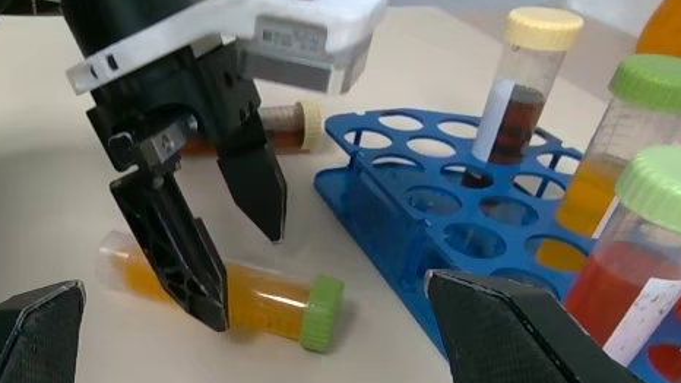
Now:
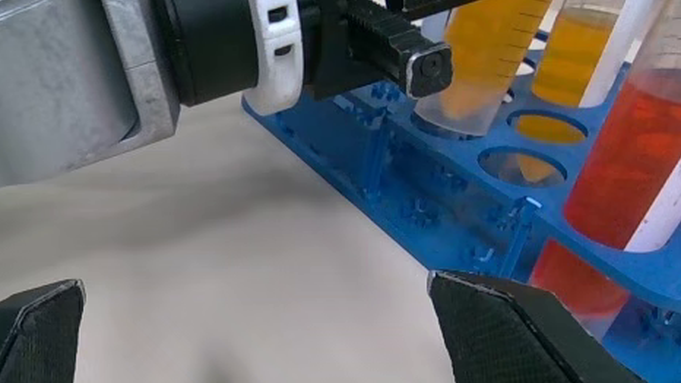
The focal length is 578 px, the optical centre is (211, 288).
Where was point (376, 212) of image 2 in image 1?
[409, 301]
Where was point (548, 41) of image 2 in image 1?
[572, 179]
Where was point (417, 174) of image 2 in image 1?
hidden
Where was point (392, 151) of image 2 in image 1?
[427, 254]
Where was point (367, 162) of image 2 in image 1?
[406, 260]
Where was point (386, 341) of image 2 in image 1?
out of view
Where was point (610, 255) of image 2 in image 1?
hidden
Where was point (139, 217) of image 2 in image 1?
hidden
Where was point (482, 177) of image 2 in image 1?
hidden
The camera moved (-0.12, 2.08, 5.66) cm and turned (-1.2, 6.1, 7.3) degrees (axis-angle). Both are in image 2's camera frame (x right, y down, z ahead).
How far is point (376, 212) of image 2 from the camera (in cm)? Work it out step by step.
Match in image 1: (409, 301)
Lens distortion: small
With the camera's turn undone = (409, 301) rotated by (1.2, -6.1, -7.3) degrees = (342, 268)
Disparity in y = 268 − 212 = 56 px
Pixels from centre = 268 − 288 = -20 px
Depth = (focal length × move down − pixels from centre × move ahead) ÷ disparity = (578 × 2.08 − (-20) × 5.66) ÷ 56 = (1202.24 − (-113.2)) ÷ 56 = 1315.44 ÷ 56 = 23.5 cm
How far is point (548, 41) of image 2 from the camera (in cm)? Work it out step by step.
Match in image 1: (572, 179)
Lens distortion: small
With the camera's turn undone = (572, 179) rotated by (1.2, -6.1, -7.3) degrees = (477, 134)
Disparity in y = 134 − 41 = 93 px
Pixels from centre = 134 − 288 = -154 px
Depth = (focal length × move down − pixels from centre × move ahead) ÷ disparity = (578 × 2.08 − (-154) × 5.66) ÷ 93 = (1202.24 − (-871.64)) ÷ 93 = 2073.88 ÷ 93 = 22.3 cm
